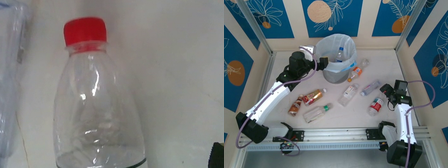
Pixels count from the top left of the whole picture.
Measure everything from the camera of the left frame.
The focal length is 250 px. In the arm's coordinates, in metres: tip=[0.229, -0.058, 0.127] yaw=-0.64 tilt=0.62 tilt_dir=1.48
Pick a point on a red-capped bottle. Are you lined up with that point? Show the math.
Red-capped bottle: pixel (98, 128)
Spot straight below the gripper: (131, 116)
Gap right in the picture ≈ -0.019 m
Gap up in the picture ≈ -0.007 m
Picture right, in the arm's axes = (cos(yaw), sin(yaw)) = (cos(-0.64), sin(-0.64)) = (0.802, -0.597)
Picture up, in the arm's axes = (-sin(yaw), cos(yaw)) = (0.597, 0.802)
Move = gap right * picture right + gap up * picture up = -0.019 * (0.802, -0.597) + (-0.007) * (0.597, 0.802) = (-0.019, 0.006) m
Goal = tip + move = (0.229, -0.058) + (-0.019, 0.006) = (0.210, -0.052) m
Length of the move = sqrt((-0.019)^2 + 0.006^2) = 0.01992 m
Lined up (within 0.02 m)? 0.01992 < 0.02, so yes
